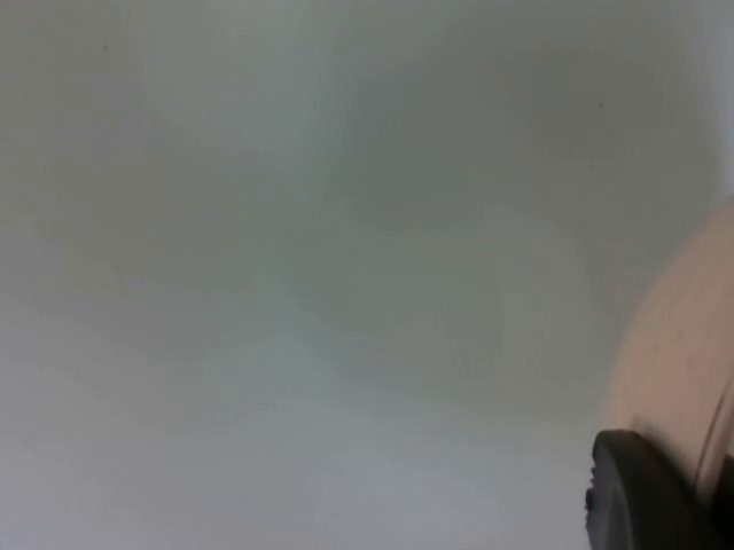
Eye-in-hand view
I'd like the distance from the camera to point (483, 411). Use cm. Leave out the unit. 23.5
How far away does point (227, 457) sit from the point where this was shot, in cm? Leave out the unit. 21.8
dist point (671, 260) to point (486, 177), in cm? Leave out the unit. 7.2
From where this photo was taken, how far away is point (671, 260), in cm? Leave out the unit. 24.0
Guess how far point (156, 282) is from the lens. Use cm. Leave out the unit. 20.6
